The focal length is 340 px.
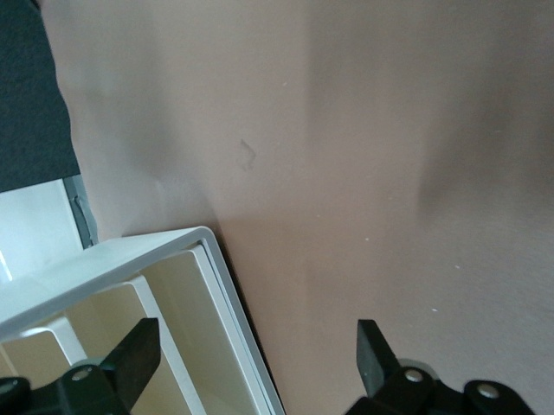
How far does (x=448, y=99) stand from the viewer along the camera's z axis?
162mm

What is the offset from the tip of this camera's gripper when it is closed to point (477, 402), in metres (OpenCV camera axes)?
(0.065, -0.009, -0.073)

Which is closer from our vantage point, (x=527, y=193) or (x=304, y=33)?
(x=527, y=193)

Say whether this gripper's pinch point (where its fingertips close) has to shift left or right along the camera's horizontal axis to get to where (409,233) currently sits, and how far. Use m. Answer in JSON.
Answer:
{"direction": "right", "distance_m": 0.089}

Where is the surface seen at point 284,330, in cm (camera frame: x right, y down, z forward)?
(0.5, 12.0, 33.5)

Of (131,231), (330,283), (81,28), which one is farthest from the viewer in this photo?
(131,231)

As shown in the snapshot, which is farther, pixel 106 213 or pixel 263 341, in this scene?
pixel 106 213

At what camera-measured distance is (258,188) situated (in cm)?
28.9

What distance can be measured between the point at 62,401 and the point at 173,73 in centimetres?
29.7

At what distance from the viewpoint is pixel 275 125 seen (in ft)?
0.822

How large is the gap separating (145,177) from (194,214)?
0.372ft

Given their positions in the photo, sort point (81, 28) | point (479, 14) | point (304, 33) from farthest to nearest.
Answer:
1. point (81, 28)
2. point (304, 33)
3. point (479, 14)

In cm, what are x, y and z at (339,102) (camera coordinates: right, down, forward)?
(3.7, -6.7, 20.5)

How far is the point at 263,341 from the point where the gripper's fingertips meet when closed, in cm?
22.6

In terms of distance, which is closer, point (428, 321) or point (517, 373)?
point (517, 373)

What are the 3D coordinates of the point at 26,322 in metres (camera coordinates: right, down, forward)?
(-0.185, 0.082, 0.242)

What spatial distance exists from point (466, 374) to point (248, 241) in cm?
20.3

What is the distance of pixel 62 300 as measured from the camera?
0.853 ft

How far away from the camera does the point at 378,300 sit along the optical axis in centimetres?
23.6

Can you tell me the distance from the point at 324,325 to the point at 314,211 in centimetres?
10.5

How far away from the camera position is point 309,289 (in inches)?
11.25

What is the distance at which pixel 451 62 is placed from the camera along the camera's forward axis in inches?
6.15

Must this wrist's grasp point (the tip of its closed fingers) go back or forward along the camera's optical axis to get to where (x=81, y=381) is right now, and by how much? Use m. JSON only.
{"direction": "back", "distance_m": 0.064}

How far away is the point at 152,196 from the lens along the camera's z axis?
1.485 feet

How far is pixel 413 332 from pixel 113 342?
259 millimetres

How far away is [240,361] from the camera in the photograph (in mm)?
369

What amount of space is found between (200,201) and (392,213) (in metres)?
0.224
